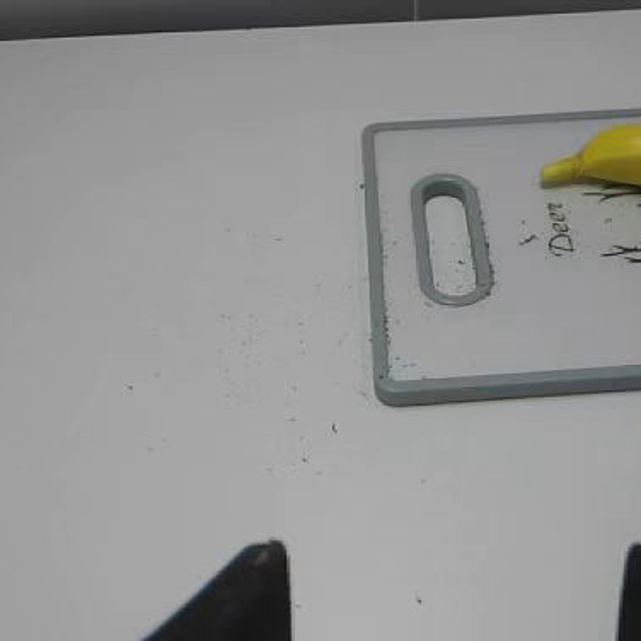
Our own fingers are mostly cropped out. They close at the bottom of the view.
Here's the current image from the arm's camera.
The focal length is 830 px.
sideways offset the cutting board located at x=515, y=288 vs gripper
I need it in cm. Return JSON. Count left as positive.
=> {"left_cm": -3.8}
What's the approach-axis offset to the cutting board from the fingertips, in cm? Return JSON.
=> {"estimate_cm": 35.2}
